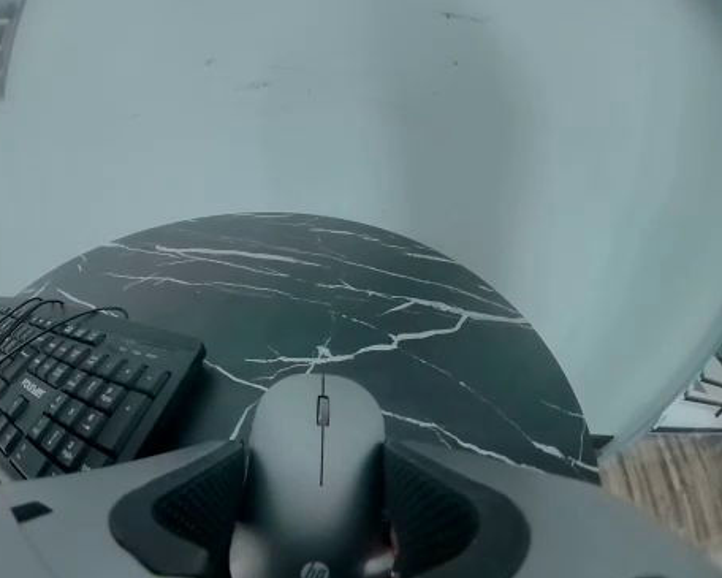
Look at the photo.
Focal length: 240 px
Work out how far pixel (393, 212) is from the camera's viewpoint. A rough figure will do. In this image, the depth of pixel (393, 212) is roughly 51 cm.
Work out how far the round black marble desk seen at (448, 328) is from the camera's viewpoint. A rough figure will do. In this image, the depth of the round black marble desk seen at (448, 328) is roughly 23 cm.
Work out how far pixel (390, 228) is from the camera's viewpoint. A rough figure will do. In this image, the depth of pixel (390, 228) is roughly 53 cm.
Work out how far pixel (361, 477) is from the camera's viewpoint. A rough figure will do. In this image, the depth of pixel (361, 477) is roughly 7 cm.
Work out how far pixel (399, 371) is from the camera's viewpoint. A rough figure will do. In this image, the depth of pixel (399, 371) is roughly 17 cm.
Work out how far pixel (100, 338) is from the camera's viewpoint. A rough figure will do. In this image, the depth of pixel (100, 338) is roughly 11 cm.
